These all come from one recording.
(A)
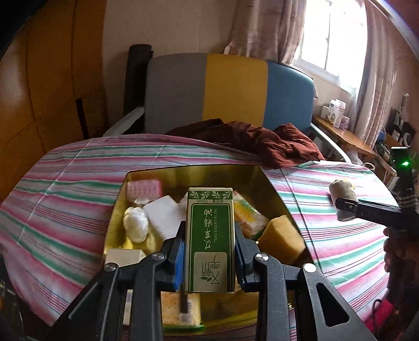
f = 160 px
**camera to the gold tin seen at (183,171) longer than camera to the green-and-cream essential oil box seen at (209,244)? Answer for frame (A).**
Yes

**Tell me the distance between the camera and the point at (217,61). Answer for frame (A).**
Around 29.6 in

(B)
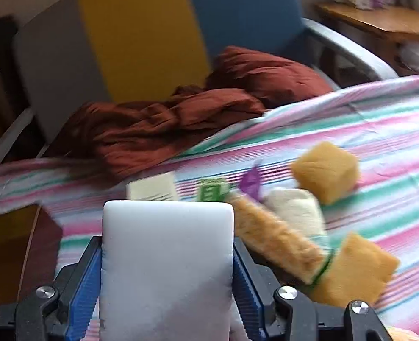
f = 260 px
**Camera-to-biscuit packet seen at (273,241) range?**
Around 7.7 in

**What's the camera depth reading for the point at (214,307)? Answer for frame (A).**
Around 6.8 in

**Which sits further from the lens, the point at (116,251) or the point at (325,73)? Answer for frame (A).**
The point at (325,73)

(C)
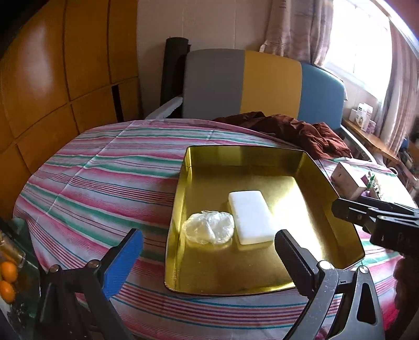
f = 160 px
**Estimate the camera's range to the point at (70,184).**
Around 11.9 in

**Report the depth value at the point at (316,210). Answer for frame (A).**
Around 12.7 in

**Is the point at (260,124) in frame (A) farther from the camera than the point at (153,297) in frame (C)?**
Yes

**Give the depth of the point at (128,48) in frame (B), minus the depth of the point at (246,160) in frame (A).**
14.6 in

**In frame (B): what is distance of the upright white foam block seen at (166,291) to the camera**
Around 3.7 in

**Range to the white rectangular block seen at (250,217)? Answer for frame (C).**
Around 9.1 in

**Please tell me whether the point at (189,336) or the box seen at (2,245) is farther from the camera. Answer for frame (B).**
The box seen at (2,245)

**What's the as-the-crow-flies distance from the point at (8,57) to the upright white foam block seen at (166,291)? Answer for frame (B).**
Around 51.3 in

